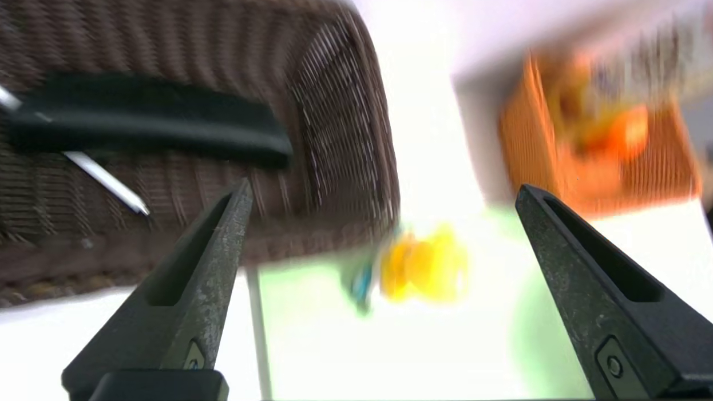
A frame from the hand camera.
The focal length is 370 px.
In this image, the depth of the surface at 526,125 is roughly 0.420 metres.
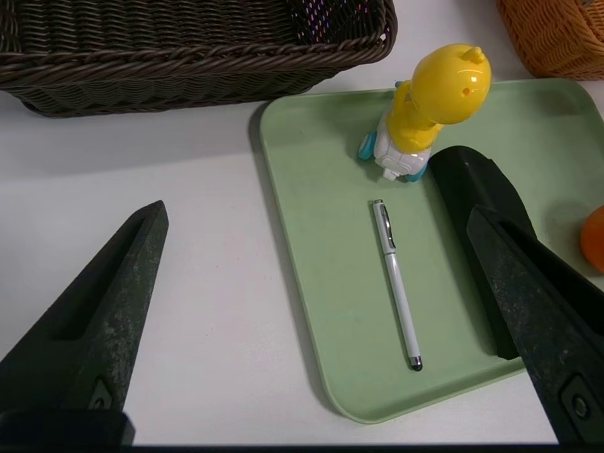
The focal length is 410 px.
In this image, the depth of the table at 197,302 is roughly 0.288 metres.
